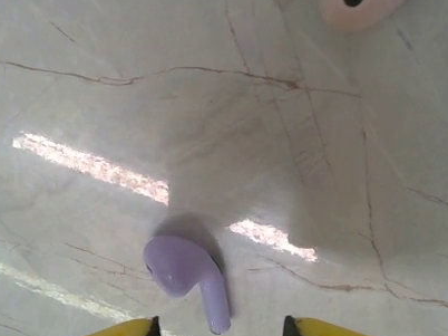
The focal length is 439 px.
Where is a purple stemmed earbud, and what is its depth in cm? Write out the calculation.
Position in the image: (186, 269)
Edge pixels: (150, 241), (229, 308)
Span in pixels = √((229 − 150)² + (308 − 241)²) = 104 px
Real span ≈ 2.8 cm
Distance from the camera = focal length × real span ÷ span in pixels = 439 × 2.8 ÷ 104 = 11.8 cm
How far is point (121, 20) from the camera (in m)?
0.094
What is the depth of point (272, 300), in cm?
11.6
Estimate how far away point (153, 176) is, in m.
0.108
